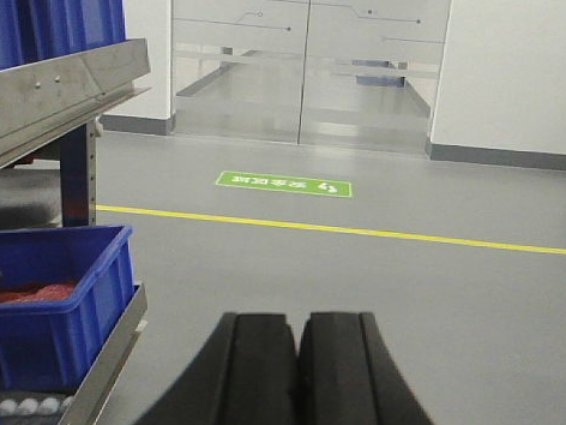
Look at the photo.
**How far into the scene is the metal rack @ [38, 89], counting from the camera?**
75 centimetres.

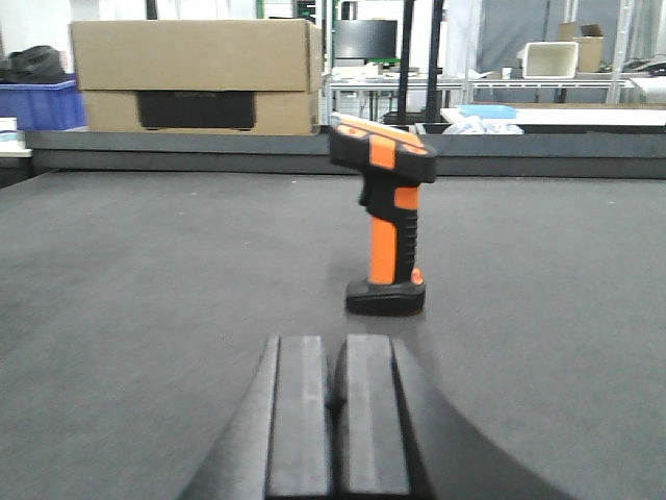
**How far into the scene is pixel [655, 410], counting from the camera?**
36 centimetres.

